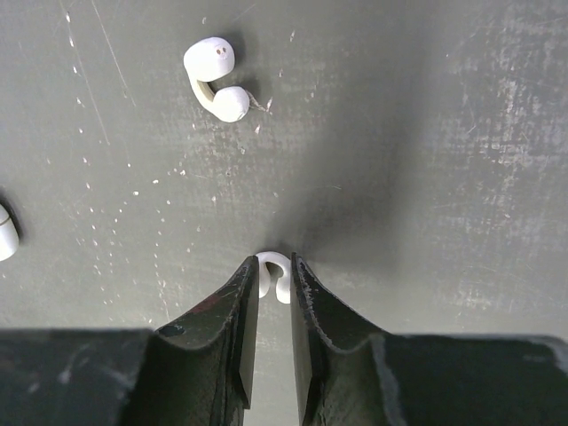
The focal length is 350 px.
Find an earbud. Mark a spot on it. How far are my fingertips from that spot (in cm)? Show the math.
Where the fingertips would meet: pixel (275, 263), depth ≈ 14.9 cm
Earbud: pixel (209, 59), depth ≈ 11.1 cm
Forward = object depth − fingertip depth = 11.1 − 14.9 = -3.8 cm
Right of the fingertips ≈ -2.0 cm
Down from the fingertips ≈ -7.0 cm
Total distance = √(forward² + right² + down²) = √((-3.8)² + (-2.0)² + (-7.0)²) = 8.2 cm
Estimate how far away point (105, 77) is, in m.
0.144
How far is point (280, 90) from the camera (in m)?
0.122
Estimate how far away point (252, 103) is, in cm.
12.8
